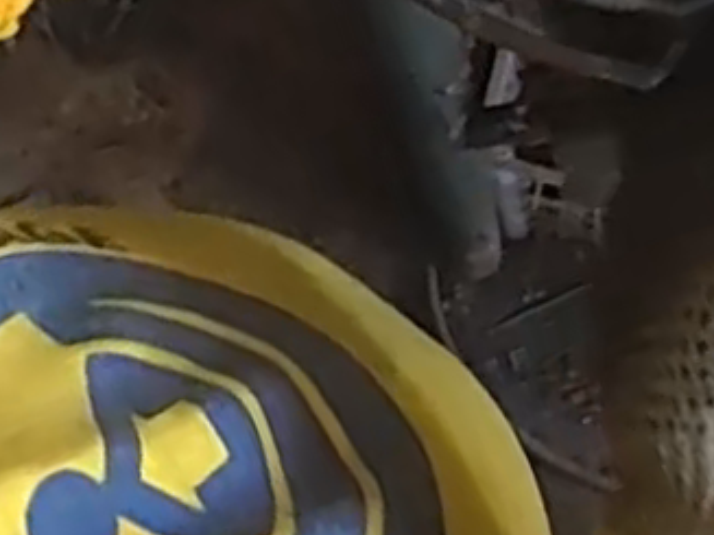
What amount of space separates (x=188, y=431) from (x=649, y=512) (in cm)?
9.7

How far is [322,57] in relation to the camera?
1.53 meters

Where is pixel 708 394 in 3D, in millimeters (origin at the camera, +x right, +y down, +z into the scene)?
(65, 24, 251)

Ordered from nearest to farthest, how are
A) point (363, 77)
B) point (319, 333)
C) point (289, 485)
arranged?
point (289, 485), point (319, 333), point (363, 77)

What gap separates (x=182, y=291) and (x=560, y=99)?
52.0 cm

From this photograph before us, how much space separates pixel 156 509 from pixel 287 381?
0.189ft

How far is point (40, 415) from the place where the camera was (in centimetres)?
27.8

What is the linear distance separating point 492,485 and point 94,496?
5.09 inches

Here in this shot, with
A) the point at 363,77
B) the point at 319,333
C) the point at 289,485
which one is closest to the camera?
the point at 289,485

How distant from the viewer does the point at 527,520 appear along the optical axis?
0.38 m

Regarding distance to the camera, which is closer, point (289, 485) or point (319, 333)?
point (289, 485)

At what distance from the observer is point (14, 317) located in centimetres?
29.7

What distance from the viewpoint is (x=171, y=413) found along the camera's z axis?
298 millimetres

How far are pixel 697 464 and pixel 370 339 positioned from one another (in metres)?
0.13

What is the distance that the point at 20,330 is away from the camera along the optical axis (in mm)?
296

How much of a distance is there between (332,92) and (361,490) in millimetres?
1243

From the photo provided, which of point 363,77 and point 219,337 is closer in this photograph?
point 219,337

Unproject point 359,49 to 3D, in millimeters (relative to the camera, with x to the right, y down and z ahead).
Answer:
(2, -241, 1524)

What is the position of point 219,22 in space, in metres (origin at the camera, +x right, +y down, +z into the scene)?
(-0.148, -0.265, 1.511)

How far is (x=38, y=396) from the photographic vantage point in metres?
0.28

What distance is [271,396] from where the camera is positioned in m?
0.32

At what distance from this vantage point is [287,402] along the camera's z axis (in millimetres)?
324

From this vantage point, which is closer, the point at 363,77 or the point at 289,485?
the point at 289,485
